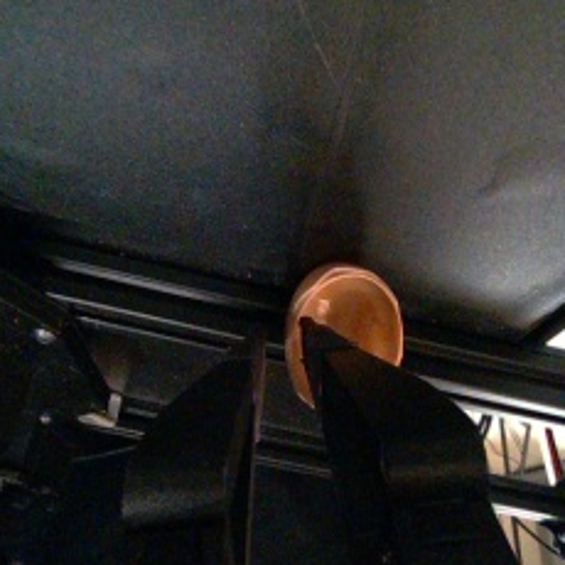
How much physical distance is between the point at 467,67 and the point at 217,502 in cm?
8.5

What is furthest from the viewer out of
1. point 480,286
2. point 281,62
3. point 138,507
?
point 480,286

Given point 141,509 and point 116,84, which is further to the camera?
point 116,84

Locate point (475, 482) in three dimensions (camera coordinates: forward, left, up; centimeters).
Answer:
(7.2, -3.6, -2.8)

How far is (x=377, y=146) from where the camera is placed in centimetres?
10.3

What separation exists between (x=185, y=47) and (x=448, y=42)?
0.059 m

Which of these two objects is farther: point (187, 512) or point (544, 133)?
point (544, 133)

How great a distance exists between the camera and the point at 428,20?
0.079 meters

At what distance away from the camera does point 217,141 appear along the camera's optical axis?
0.110 meters

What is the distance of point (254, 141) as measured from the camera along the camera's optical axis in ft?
0.354

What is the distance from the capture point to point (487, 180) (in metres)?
0.105

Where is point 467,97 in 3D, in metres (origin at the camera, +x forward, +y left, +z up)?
(0.089, -0.043, 0.032)

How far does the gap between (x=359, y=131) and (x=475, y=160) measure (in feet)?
0.102

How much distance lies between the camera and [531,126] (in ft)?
0.302

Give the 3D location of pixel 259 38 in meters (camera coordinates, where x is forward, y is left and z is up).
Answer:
(0.087, 0.005, 0.042)

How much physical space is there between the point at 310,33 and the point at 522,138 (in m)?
0.056

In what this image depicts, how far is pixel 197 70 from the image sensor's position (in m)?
0.095

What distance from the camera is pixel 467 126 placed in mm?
95

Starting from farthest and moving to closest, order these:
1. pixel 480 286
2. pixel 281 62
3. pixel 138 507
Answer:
pixel 480 286 → pixel 281 62 → pixel 138 507

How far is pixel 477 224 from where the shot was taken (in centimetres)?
11.7

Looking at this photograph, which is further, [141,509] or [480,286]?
[480,286]

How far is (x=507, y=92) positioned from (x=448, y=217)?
0.035m

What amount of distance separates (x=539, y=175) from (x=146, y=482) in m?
0.109
